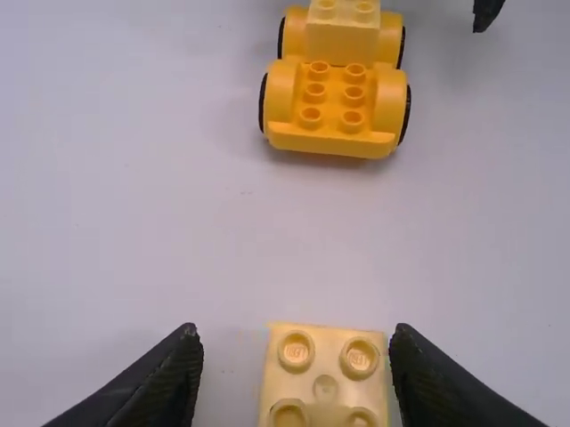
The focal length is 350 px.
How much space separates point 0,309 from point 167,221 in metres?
0.062

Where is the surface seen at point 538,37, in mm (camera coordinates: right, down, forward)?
(153, -112, 214)

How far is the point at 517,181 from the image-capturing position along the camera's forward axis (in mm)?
150

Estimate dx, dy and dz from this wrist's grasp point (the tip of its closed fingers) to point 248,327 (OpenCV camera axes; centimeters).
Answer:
(-1.5, 0.2, 2.0)

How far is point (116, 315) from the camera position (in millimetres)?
116

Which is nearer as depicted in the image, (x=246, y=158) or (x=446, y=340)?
(x=446, y=340)

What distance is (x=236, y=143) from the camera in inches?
6.35

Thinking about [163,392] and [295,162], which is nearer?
[163,392]

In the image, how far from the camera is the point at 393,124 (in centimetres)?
13.6

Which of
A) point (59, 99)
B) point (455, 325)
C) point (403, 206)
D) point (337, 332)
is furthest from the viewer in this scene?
point (59, 99)

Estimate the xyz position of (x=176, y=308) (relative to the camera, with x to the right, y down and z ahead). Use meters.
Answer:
(-0.040, 0.031, 0.118)

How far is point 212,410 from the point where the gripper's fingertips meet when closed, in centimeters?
3.3

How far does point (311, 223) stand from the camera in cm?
13.7

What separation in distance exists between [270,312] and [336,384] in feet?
0.122

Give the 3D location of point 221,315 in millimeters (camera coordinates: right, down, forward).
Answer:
(-24, 33, 117)

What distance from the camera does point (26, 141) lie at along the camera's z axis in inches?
6.36

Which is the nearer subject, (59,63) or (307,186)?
(307,186)

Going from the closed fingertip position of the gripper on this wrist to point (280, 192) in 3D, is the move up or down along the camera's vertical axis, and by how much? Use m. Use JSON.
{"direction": "up", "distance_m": 0.045}

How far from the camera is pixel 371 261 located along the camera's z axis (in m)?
0.129

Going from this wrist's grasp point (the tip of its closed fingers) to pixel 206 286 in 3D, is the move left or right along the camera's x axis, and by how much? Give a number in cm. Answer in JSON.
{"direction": "left", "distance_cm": 3.1}

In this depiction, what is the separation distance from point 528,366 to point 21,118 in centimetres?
23.8

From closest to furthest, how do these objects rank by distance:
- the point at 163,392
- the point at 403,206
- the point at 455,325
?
the point at 163,392 < the point at 455,325 < the point at 403,206

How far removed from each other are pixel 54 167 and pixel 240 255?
0.317 ft

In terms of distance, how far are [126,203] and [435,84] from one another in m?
0.166

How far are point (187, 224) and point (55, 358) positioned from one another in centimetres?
6.0

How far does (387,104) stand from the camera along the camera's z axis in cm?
13.4

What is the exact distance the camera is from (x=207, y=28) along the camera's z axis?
218 millimetres
